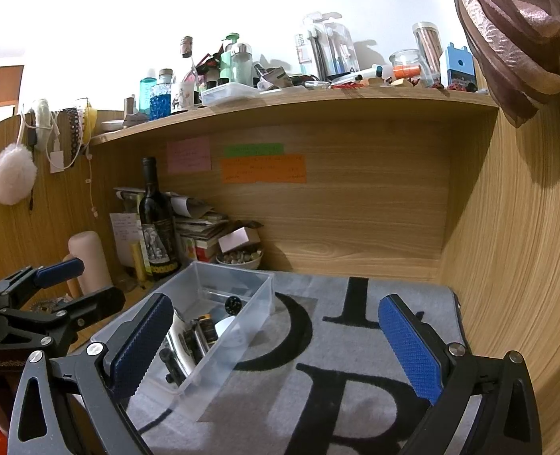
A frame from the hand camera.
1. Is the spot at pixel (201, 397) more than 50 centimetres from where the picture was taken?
no
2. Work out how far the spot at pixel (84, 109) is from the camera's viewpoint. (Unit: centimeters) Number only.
37.5
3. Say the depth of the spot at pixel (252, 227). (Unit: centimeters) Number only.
57.8
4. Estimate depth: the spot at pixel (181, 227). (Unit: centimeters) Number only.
51.4
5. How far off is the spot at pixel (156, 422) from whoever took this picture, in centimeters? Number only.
18.8
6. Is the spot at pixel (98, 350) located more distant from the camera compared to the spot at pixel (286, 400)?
no
